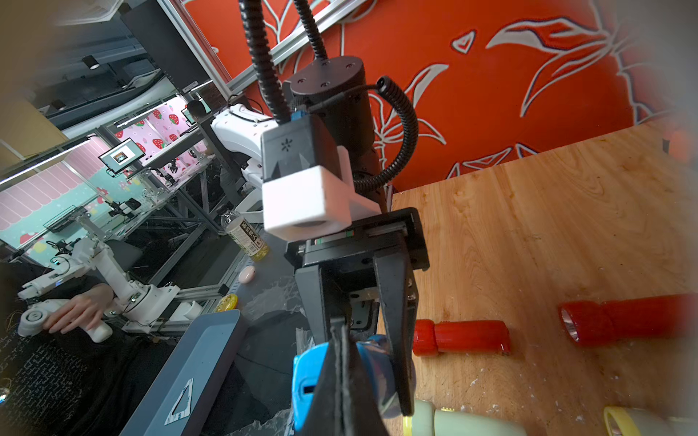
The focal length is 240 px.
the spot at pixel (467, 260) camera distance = 43.5 cm
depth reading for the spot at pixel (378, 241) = 15.5 cm
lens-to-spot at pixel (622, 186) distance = 39.6 cm
